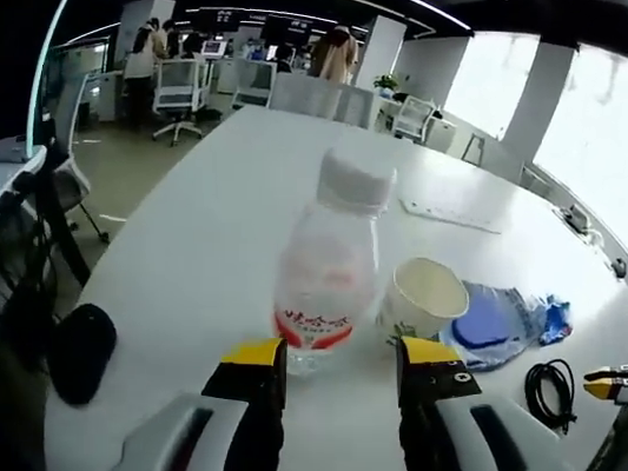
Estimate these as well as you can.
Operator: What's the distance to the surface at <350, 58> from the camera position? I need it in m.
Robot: About 2.094 meters from the camera.
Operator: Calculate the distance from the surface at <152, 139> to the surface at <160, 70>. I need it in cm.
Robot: Straight line: 77.1 centimeters.
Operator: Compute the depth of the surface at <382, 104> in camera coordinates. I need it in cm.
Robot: Somewhere near 308.3 centimeters.
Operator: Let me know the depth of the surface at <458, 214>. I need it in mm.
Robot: I'd say 490 millimeters.
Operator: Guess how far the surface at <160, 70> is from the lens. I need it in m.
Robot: Maybe 1.787 meters.
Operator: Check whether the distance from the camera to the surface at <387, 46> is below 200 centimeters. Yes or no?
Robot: no
